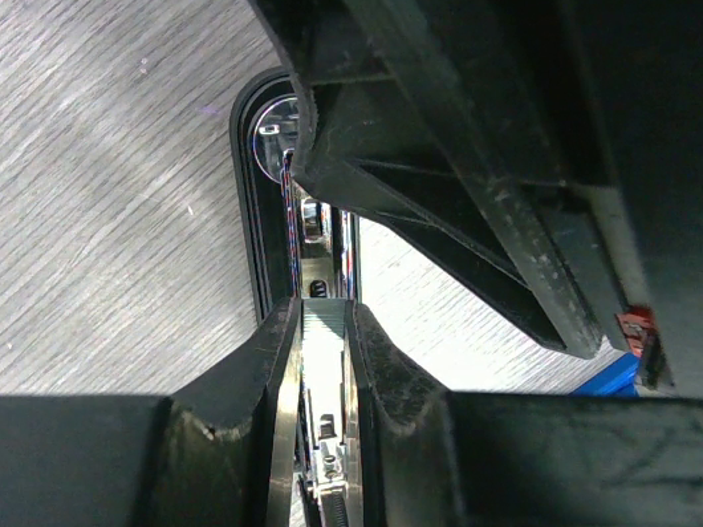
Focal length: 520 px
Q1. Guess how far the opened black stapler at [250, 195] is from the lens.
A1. The opened black stapler at [250, 195] has a depth from the camera of 173 mm.

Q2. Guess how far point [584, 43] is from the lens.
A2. Point [584, 43] has a depth from the camera of 25 mm.

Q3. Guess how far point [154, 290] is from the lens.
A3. Point [154, 290] has a depth from the camera of 182 mm.

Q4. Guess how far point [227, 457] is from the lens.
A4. Point [227, 457] has a depth from the camera of 48 mm.

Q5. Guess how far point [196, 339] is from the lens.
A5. Point [196, 339] has a depth from the camera of 193 mm.

